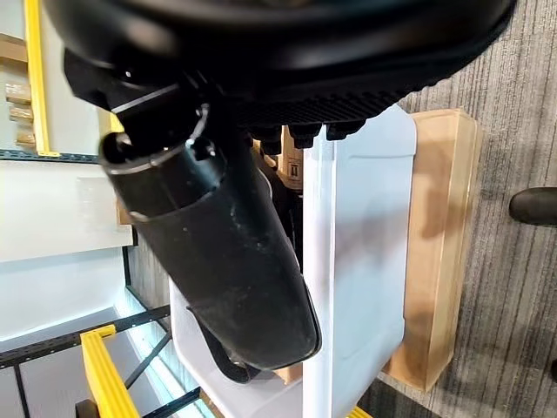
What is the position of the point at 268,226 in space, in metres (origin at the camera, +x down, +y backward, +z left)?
(0.003, -0.080, 0.003)

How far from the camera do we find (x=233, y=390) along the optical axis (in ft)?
1.51

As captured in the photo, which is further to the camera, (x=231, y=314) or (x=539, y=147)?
(x=539, y=147)

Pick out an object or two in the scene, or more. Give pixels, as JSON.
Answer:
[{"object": "box wall", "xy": [361, 261]}]

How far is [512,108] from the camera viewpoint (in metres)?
0.48

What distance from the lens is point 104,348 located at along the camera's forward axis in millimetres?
818

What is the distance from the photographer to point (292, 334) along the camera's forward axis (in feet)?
0.31

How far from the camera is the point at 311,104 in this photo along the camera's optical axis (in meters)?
0.07

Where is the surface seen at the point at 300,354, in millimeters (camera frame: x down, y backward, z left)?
(53, -100, -9)

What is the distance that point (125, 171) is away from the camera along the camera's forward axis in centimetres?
5.8

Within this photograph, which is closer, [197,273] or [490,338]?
[197,273]

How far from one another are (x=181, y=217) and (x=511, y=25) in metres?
0.70

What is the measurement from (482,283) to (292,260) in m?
0.62

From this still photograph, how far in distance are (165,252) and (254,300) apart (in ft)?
0.10

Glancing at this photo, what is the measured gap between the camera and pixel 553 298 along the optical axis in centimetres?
46.0

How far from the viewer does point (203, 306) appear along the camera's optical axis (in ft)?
0.27

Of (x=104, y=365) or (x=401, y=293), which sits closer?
(x=401, y=293)

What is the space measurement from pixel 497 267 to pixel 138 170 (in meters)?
0.66
